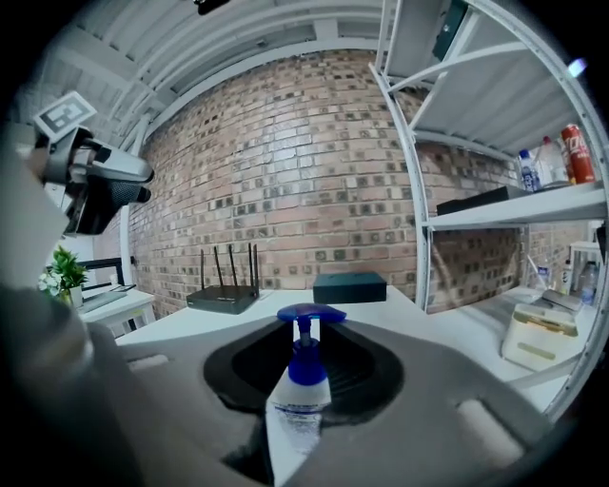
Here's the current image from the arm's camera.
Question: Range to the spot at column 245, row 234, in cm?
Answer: approximately 66 cm

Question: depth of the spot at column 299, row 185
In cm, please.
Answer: approximately 61 cm

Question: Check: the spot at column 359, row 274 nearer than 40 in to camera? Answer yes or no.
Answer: yes

